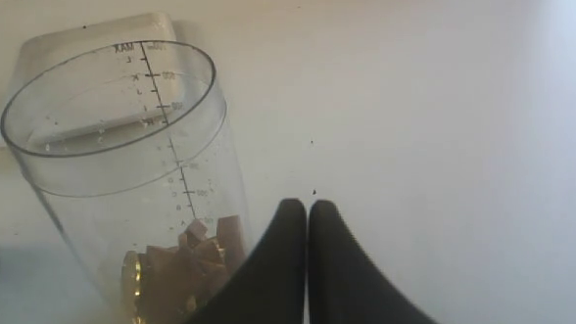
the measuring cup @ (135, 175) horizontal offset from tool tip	7.0 centimetres left
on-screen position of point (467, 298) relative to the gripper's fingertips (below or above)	below
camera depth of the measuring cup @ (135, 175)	20.3 centimetres
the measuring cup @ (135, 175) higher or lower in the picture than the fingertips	higher
